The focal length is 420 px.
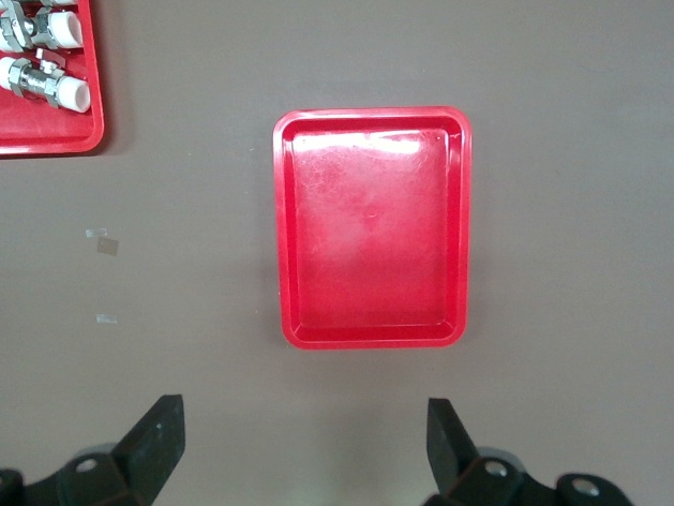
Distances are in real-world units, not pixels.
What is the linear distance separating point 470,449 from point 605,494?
0.107ft

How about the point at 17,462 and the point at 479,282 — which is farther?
the point at 17,462

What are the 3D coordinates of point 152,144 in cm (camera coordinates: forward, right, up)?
(58.1, -25.9, 15.3)

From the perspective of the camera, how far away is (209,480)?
67.0 cm

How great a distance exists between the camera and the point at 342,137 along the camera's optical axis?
574 millimetres

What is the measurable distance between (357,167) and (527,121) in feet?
0.795

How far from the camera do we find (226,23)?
0.552 meters

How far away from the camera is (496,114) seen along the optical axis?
567 millimetres

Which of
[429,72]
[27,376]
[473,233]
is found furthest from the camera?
[27,376]

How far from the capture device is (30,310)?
624 mm

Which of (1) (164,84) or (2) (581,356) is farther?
(2) (581,356)

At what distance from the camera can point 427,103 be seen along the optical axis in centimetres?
56.6

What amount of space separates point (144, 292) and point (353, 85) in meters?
0.426

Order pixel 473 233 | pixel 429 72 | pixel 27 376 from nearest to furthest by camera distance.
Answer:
pixel 429 72 → pixel 473 233 → pixel 27 376

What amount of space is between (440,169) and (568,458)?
50.2 centimetres

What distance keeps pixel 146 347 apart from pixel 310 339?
258 millimetres

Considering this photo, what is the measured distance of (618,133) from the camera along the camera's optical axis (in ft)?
1.867

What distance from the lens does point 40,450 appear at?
2.174 feet

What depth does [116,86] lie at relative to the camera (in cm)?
56.8

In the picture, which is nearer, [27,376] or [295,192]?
[295,192]

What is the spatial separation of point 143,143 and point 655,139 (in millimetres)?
714

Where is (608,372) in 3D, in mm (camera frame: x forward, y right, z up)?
(628, 415, -183)

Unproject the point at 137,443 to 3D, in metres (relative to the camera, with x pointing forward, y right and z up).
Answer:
(0.117, -0.057, -0.054)
